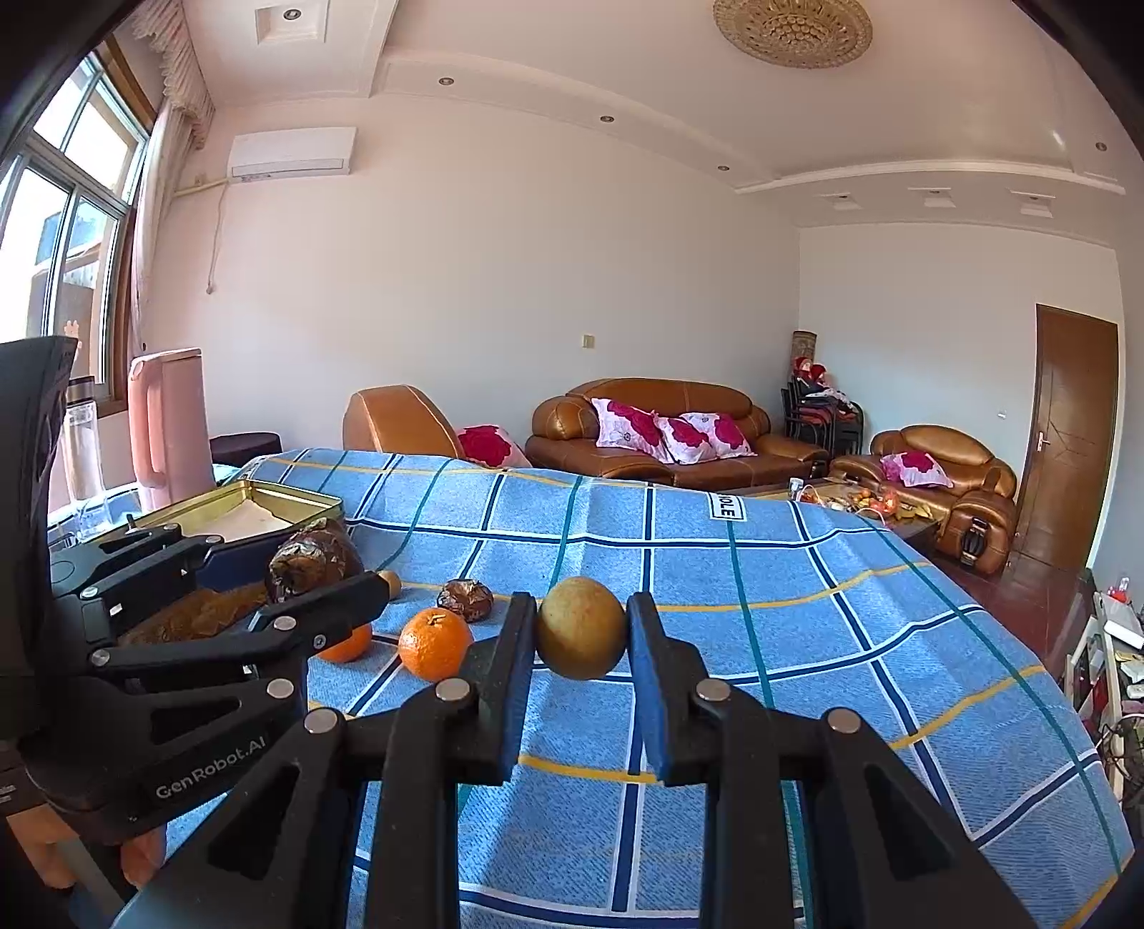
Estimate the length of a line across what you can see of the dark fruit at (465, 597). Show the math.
True span ~ 4.0 cm
Edges: (444, 586), (492, 612)
Span in the image = sqrt((492 - 444)**2 + (612 - 586)**2) = 55 px
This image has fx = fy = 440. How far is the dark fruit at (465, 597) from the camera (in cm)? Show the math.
Distance from the camera = focal length * true span / span in the image = 440 * 4.0 / 55 = 32.0 cm
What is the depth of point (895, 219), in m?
2.711
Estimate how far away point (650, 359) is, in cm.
321.4
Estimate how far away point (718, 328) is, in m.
3.462
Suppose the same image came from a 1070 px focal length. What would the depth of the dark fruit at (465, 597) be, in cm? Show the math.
Distance from the camera = focal length * true span / span in the image = 1070 * 4.0 / 55 = 77.8 cm
